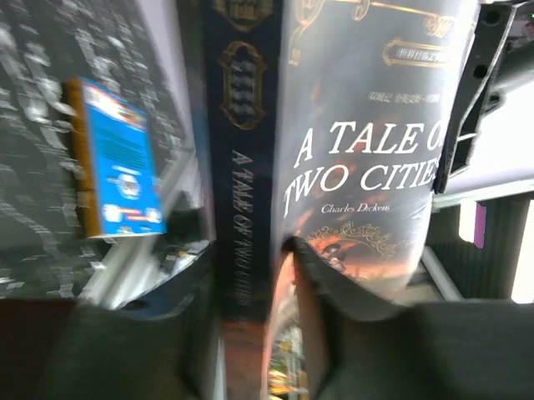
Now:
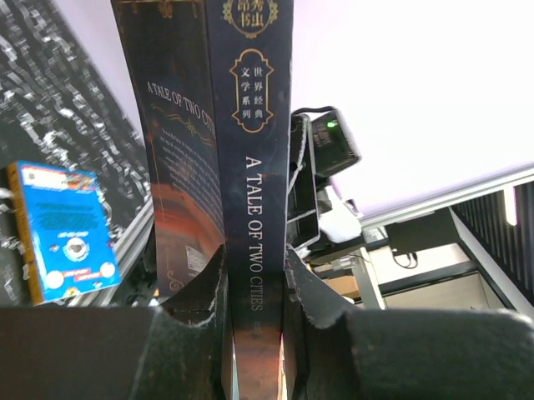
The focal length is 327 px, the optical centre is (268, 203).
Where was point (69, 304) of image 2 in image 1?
[117, 245]
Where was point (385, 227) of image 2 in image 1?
hidden
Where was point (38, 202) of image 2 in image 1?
[100, 127]
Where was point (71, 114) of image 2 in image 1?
[120, 46]
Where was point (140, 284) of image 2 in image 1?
[174, 240]
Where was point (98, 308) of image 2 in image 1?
on the gripper
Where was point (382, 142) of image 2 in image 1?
hidden
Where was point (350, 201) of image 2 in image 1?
hidden
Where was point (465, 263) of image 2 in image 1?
[425, 274]
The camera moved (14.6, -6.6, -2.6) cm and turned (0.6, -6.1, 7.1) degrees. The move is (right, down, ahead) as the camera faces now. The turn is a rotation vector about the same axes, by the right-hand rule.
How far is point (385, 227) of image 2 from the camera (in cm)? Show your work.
Match in image 1: hidden, so can't triangulate
Depth by eye ≈ 105.8 cm
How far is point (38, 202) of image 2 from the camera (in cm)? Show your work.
Match in image 1: (100, 127)
Lens distortion: small
With the camera's turn undone = (100, 127) rotated by (-0.6, 6.1, -7.1) degrees = (135, 152)
Disparity in x = 135 - 38 = 97 px
Pixels from centre = 135 - 268 = -133 px
Depth = (focal length · move right - pixels from centre · move ahead) / disparity = (327 · 14.6 - (-133) · (-2.6)) / 97 = (4774.2 - 345.8) / 97 = 4428.4 / 97 = 45.7 cm
